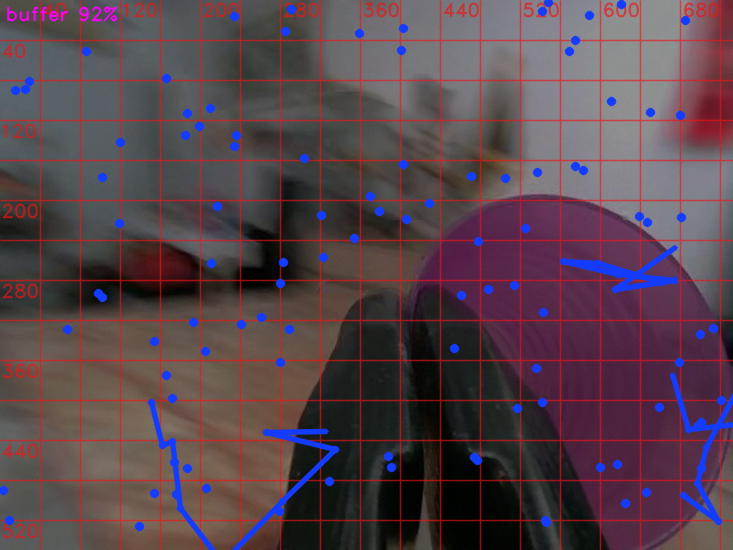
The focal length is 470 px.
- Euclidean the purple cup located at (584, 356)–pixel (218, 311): 100.9 centimetres
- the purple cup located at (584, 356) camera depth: 12.7 centimetres
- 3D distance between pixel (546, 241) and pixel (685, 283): 3.2 centimetres
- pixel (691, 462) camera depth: 9.6 centimetres
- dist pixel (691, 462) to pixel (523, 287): 5.4 centimetres
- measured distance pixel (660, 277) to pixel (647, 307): 0.9 centimetres
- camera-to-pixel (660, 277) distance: 11.1 centimetres
